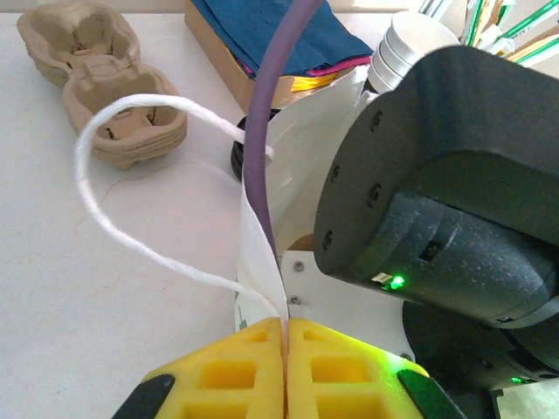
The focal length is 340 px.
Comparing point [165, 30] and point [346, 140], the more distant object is point [165, 30].
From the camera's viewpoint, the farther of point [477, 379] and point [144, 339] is point [144, 339].
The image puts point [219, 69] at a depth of 48.2 cm.
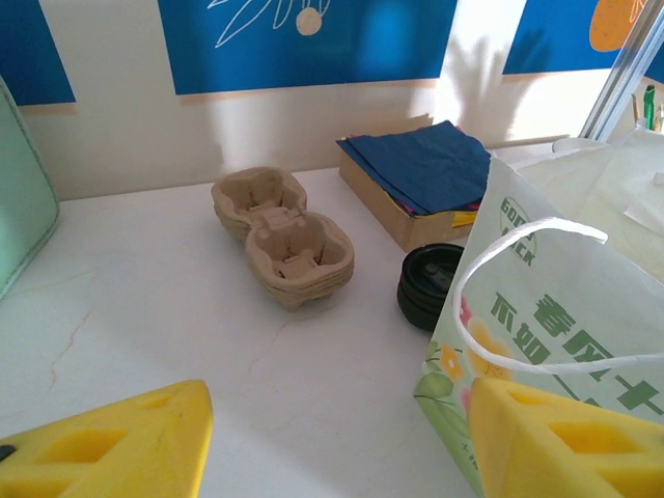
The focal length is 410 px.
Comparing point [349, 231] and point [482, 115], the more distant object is point [482, 115].
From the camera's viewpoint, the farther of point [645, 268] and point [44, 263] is point [44, 263].
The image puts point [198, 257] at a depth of 50.9 cm.
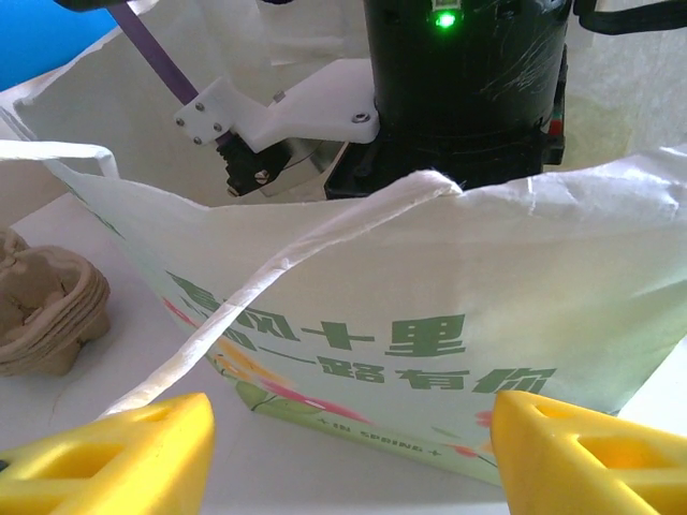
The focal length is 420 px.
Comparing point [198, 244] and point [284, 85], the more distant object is point [284, 85].
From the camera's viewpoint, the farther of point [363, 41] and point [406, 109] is point [363, 41].
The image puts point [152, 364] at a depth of 35.3 cm.
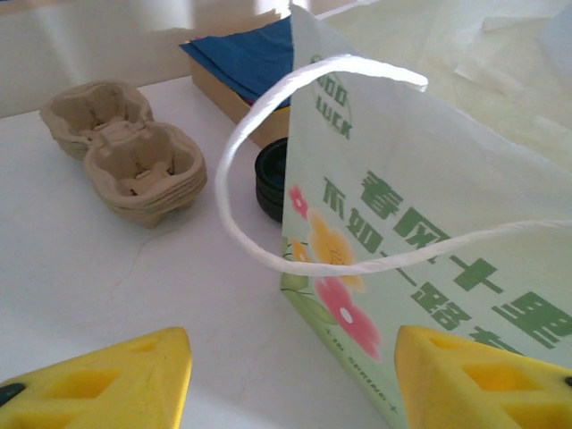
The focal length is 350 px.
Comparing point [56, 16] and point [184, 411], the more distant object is point [56, 16].
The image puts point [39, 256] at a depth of 35.0 cm.
